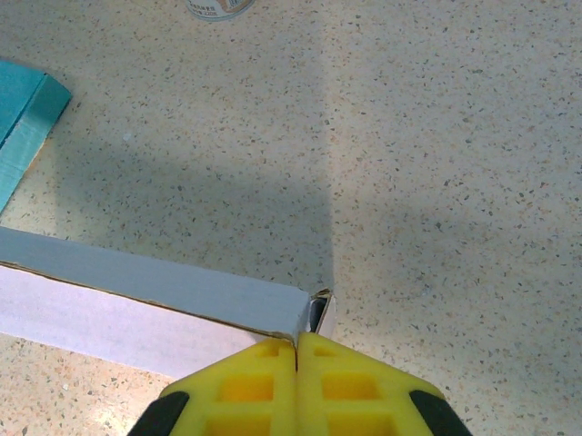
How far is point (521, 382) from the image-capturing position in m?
0.203

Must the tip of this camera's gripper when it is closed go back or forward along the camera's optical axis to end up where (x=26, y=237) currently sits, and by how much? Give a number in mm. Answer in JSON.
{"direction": "forward", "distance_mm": 34}

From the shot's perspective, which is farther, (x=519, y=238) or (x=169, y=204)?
(x=169, y=204)

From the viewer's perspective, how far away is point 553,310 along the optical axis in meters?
0.212

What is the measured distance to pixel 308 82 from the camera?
11.30 inches

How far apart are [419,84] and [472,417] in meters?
0.229

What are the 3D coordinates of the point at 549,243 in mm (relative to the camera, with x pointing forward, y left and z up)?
(224, -163, -14)

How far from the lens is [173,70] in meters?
0.311

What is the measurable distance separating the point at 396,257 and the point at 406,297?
26mm

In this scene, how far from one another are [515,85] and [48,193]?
1.229 ft

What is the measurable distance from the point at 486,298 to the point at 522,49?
0.194m

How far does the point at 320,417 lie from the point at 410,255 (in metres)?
0.192

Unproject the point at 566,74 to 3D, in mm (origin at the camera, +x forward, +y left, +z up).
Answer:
(257, -201, 108)

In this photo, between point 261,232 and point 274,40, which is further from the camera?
point 274,40

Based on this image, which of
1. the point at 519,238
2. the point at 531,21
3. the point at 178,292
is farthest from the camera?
the point at 531,21

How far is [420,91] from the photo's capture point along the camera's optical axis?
10.63 inches

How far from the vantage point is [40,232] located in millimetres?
280

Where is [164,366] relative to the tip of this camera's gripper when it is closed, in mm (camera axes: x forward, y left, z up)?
(12, 39, -9)

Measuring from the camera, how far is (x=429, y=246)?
23.4 cm

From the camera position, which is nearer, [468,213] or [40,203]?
[468,213]

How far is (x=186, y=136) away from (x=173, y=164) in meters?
0.026

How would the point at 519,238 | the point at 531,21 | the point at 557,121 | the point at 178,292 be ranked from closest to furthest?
1. the point at 178,292
2. the point at 519,238
3. the point at 557,121
4. the point at 531,21

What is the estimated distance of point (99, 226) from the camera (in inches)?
10.78

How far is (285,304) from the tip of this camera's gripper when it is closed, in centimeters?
1.4

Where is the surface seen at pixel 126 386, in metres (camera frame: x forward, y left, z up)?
(0.234, 0.110, -0.109)

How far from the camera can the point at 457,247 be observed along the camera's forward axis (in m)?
0.231

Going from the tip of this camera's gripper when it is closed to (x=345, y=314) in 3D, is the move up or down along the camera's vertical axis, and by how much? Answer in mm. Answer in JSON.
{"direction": "down", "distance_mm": 25}
